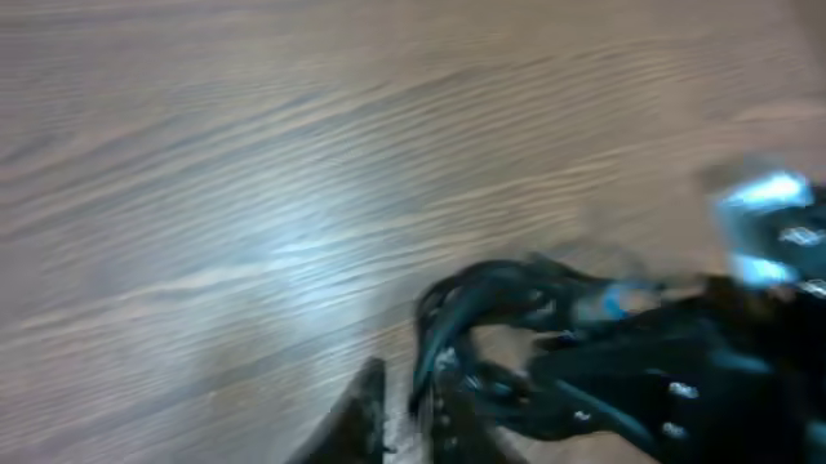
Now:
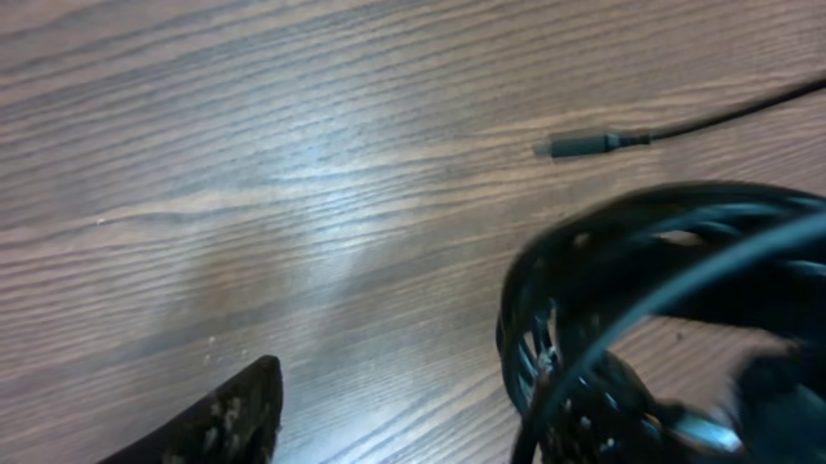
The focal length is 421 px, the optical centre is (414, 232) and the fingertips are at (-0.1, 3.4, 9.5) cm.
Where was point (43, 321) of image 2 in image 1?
[70, 386]
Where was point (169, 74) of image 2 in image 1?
[178, 180]
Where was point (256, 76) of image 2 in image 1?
[245, 177]
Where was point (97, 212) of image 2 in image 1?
[120, 291]
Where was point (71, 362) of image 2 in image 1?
[93, 421]
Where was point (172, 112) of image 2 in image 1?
[180, 209]
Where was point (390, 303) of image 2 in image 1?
[362, 353]
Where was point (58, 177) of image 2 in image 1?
[90, 266]
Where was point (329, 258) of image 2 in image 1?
[312, 316]
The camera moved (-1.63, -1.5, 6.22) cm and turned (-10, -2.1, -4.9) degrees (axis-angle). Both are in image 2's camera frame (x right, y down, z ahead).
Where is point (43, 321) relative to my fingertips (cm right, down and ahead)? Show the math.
Match in image 1: (70, 386)
Lens distortion: small
Without the rotation = (70, 386) rotated by (10, 2.1, 4.9) degrees = (100, 277)
Parallax in x = 100 - 43 = 57 px
Pixels from centre = 100 - 414 = -314 px
Depth = (focal length × move right - pixels from centre × move ahead) / parallax = (421 × (-1.63) - (-314) × 6.22) / 57 = (-686.23 - (-1953.08)) / 57 = 1266.85 / 57 = 22.2 cm
Right of the camera ≈ -19.8 cm
Down from the camera ≈ 4.7 cm
Offset = (right, down, depth) - fingertips = (-19.8, 4.7, 22.2) - (-0.1, 3.4, 9.5) = (-19.7, 1.3, 12.7) cm
Between the fingers? no
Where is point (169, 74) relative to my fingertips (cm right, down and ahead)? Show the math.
Match in image 1: (178, 180)
Lens distortion: small
Without the rotation = (178, 180) rotated by (10, 2.1, 4.9) degrees = (197, 85)
Parallax in x = 197 - 169 = 28 px
Pixels from centre = 197 - 414 = -217 px
Depth = (focal length × move right - pixels from centre × move ahead) / parallax = (421 × (-1.63) - (-217) × 6.22) / 28 = (-686.23 - (-1349.74)) / 28 = 663.51 / 28 = 23.7 cm
Right of the camera ≈ -13.9 cm
Down from the camera ≈ -9.0 cm
Offset = (right, down, depth) - fingertips = (-13.9, -9.0, 23.7) - (-0.1, 3.4, 9.5) = (-13.8, -12.4, 14.2) cm
Between the fingers? no
